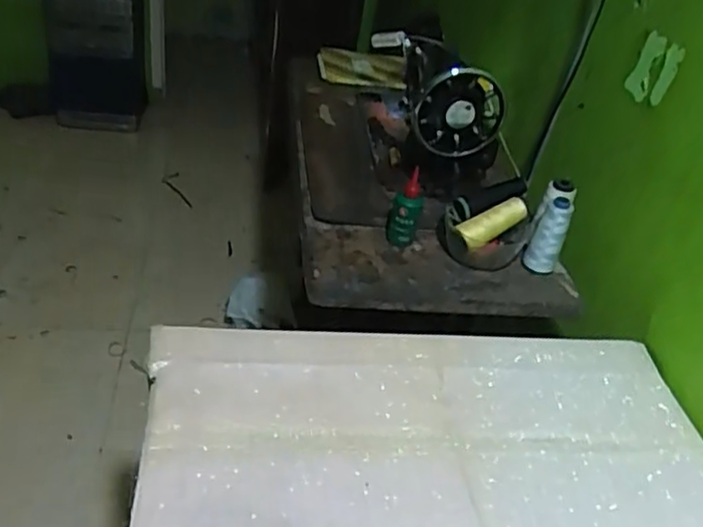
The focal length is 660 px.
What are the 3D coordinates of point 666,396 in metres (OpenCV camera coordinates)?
(0.357, 0.151, 0.778)

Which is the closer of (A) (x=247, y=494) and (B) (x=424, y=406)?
(A) (x=247, y=494)

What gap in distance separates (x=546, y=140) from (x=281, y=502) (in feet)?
2.377

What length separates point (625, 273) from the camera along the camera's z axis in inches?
35.56

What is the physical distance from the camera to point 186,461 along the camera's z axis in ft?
2.051

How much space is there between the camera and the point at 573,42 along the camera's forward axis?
3.240 feet

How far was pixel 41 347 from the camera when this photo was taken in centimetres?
165.2

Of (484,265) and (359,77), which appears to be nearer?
(484,265)

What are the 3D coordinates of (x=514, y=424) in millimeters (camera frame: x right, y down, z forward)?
(174, 173, 723)

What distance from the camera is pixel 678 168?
2.710 feet

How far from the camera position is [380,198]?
1.050 m

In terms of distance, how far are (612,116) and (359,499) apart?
2.087 feet

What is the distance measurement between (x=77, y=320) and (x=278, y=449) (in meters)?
1.253

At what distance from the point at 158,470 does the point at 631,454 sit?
486 millimetres

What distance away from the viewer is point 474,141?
97.5cm

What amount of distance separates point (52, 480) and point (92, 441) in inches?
4.76

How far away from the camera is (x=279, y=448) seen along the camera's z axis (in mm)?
662

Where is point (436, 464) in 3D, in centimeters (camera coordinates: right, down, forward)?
(8.5, 20.3, 67.6)

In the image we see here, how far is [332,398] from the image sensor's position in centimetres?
71.6

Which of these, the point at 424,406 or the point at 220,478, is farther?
the point at 424,406

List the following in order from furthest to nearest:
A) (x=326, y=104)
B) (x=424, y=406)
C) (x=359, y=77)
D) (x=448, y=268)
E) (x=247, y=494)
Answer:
(x=359, y=77), (x=326, y=104), (x=448, y=268), (x=424, y=406), (x=247, y=494)

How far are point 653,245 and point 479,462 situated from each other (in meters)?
0.377

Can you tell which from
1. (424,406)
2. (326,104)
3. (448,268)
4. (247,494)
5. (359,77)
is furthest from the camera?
(359,77)
